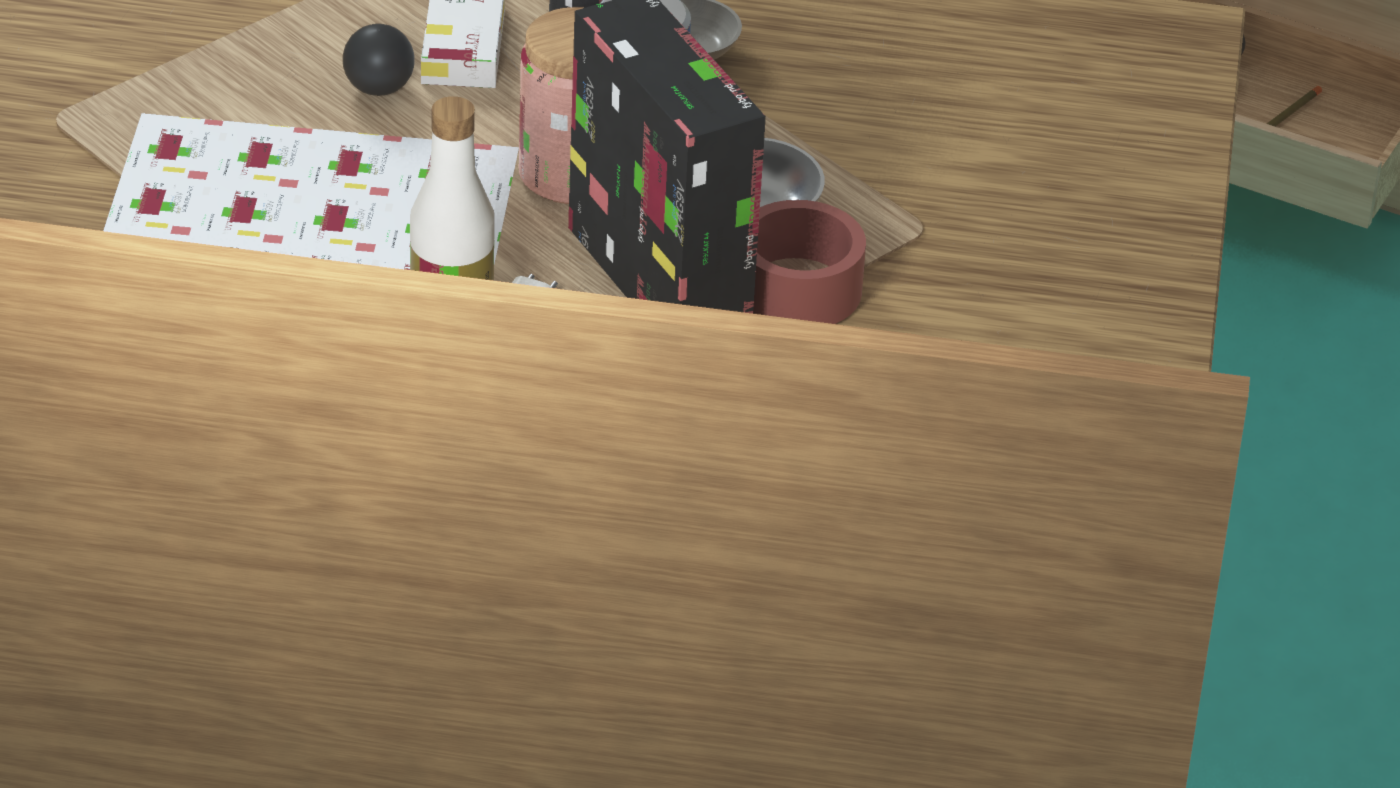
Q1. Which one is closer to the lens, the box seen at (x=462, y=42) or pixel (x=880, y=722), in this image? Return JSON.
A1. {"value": "pixel (x=880, y=722)"}

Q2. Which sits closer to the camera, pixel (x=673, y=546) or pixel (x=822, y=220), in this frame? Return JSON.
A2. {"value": "pixel (x=673, y=546)"}

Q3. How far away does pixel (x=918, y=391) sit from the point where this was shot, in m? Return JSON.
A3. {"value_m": 2.7}

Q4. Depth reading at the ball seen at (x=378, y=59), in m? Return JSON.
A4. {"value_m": 3.4}

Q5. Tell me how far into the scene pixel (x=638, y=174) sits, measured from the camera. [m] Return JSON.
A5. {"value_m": 3.2}

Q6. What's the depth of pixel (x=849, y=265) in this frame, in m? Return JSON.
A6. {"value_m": 3.2}

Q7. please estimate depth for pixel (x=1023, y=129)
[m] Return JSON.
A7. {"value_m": 3.5}

